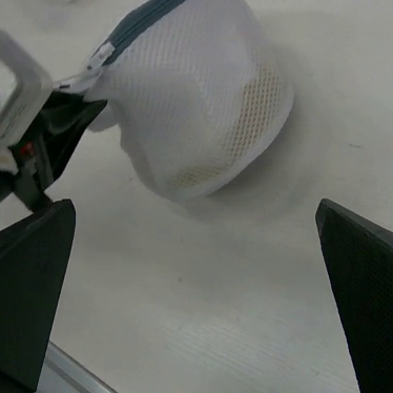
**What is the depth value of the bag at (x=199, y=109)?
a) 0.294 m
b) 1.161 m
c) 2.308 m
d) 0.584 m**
a

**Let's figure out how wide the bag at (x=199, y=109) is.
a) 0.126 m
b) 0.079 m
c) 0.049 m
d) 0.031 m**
a

